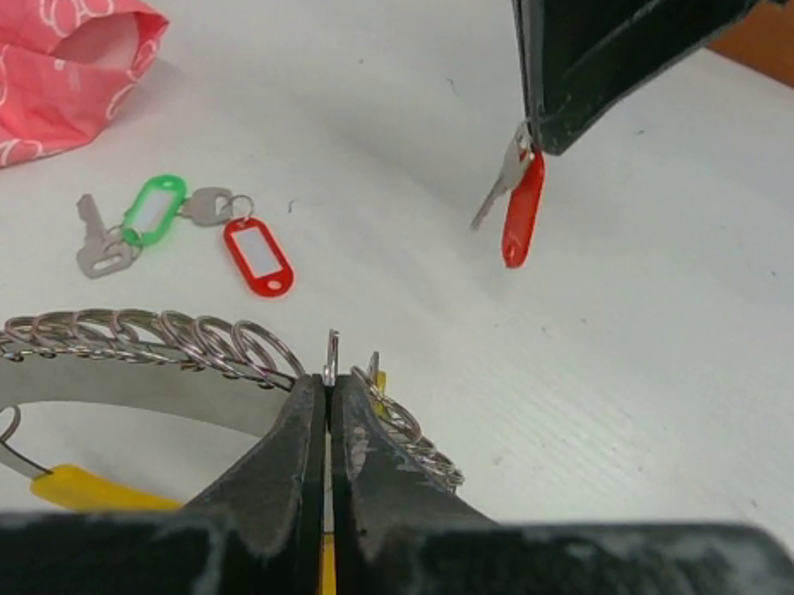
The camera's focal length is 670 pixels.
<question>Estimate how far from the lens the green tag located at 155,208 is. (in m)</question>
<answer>0.329 m</answer>
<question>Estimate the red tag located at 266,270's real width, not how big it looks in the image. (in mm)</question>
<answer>23 mm</answer>
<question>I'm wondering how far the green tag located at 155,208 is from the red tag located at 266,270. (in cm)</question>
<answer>6.7 cm</answer>
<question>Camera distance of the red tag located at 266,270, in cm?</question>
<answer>31.2 cm</answer>
